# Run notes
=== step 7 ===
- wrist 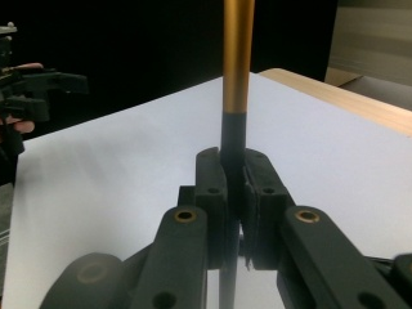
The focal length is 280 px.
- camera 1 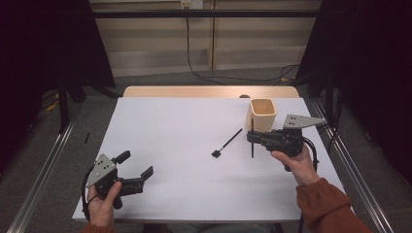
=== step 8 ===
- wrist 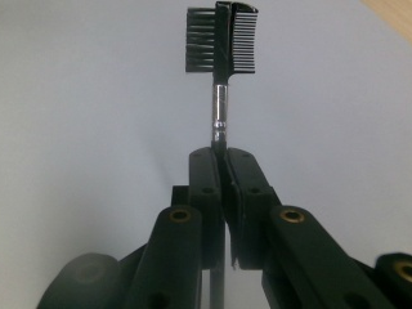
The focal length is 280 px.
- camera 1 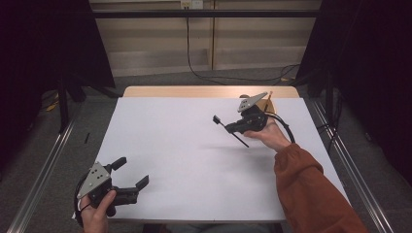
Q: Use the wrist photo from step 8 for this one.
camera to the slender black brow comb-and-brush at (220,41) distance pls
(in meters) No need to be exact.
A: Approximately 0.09 meters.
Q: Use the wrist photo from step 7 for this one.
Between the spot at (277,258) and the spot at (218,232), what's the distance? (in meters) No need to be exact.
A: 0.02 meters
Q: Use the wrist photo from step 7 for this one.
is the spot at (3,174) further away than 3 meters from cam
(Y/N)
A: N
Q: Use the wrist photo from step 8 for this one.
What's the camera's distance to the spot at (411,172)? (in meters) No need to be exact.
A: Depth: 0.20 meters.
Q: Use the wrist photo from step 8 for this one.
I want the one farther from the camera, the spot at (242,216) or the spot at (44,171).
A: The spot at (44,171), it's more distant.
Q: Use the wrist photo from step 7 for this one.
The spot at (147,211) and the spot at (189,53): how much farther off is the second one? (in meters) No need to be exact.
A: Just about 0.59 meters.
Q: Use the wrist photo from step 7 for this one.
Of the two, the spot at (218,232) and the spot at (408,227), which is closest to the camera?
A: The nearer one is the spot at (218,232).
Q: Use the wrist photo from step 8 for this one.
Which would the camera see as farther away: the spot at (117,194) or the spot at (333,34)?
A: Looks like the spot at (333,34).
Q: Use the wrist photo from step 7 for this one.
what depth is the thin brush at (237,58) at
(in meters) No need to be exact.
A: Close to 0.08 meters.
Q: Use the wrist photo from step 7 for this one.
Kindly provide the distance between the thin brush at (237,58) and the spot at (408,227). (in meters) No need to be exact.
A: Close to 0.27 meters.
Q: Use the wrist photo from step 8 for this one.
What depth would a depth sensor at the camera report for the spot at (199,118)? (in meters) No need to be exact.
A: Roughly 0.23 meters.
